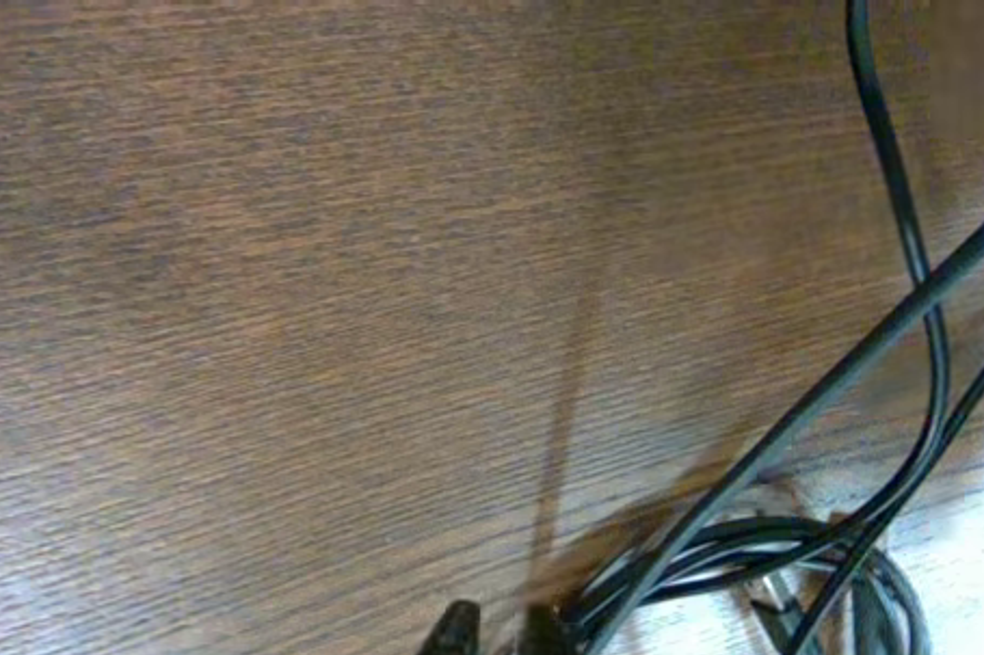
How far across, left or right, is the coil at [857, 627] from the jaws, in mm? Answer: 97 mm to the right
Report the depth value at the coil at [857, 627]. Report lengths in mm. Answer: 198 mm
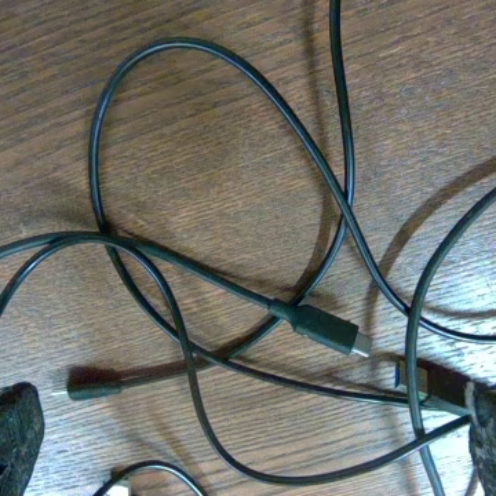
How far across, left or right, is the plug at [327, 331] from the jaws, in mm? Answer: 25 mm to the right
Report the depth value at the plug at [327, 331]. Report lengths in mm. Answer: 174 mm
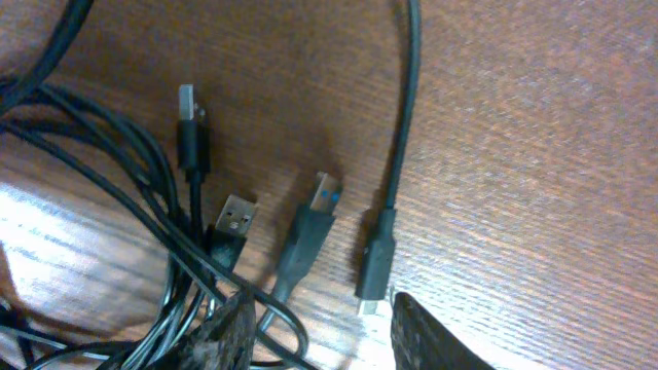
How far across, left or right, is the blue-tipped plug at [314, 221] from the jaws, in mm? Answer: 4 mm to the left
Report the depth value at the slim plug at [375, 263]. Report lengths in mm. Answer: 126 mm
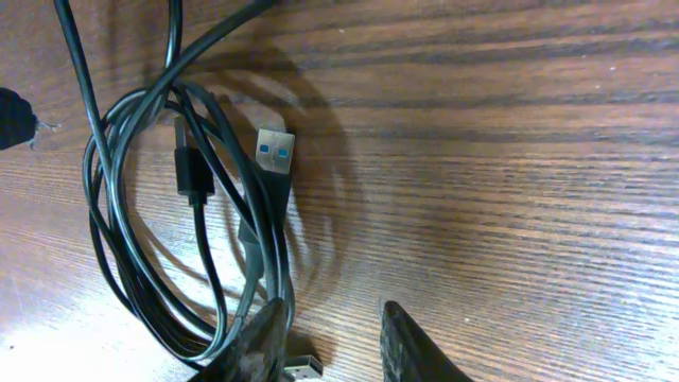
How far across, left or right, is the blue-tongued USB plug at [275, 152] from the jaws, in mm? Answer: 21 mm to the left
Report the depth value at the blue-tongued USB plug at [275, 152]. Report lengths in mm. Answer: 116 mm
